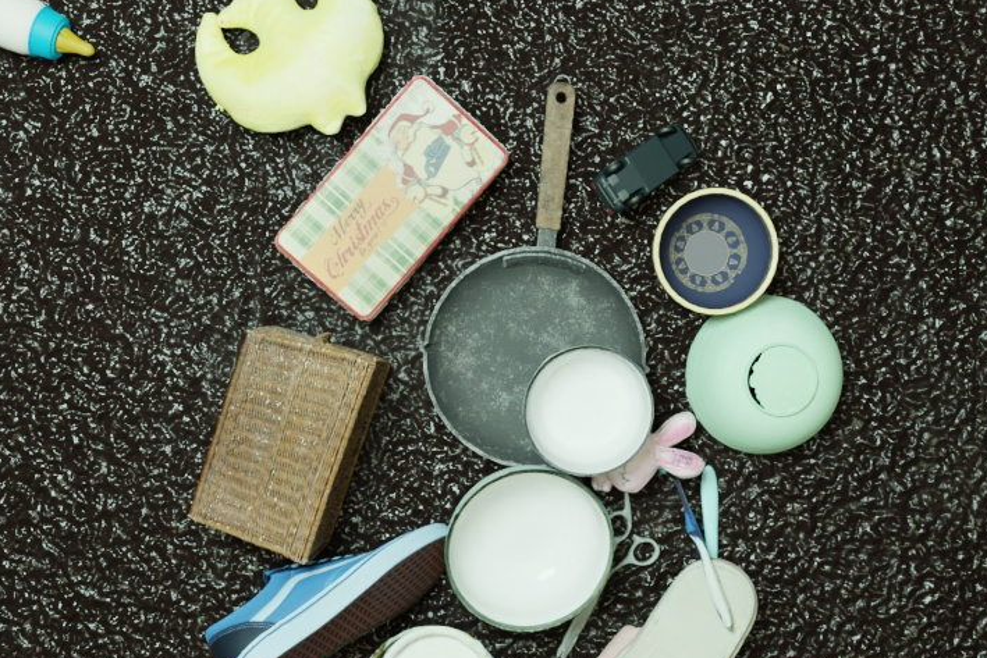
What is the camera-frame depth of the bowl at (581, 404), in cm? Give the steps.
Edge pixels: (589, 347), (589, 477)
True size parallel to the image plane ≈ 11.5 cm
Size in the image = 477 - 347 = 130 px
Focal length ≈ 1280 px
Distance = focal length × true size / size in the image = 1280 × 11.5 / 130 = 113.2 cm
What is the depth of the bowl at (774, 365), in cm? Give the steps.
Edge pixels: (685, 374), (844, 374)
True size parallel to the image plane ≈ 14.6 cm
Size in the image = 844 - 685 = 159 px
Distance = focal length × true size / size in the image = 1280 × 14.6 / 159 = 117.5 cm
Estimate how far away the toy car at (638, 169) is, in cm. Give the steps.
Edge pixels: (602, 202), (687, 133)
True size parallel to the image plane ≈ 9.9 cm
Size in the image = √((687 - 602)² + (202 - 133)²) = 109 px
Distance = focal length × true size / size in the image = 1280 × 9.9 / 109 = 116.3 cm
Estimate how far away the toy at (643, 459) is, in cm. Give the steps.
Edge pixels: (591, 487), (702, 458)
True size parallel to the image plane ≈ 10.6 cm
Size in the image = √((702 - 591)² + (487 - 458)²) = 115 px
Distance = focal length × true size / size in the image = 1280 × 10.6 / 115 = 118.0 cm
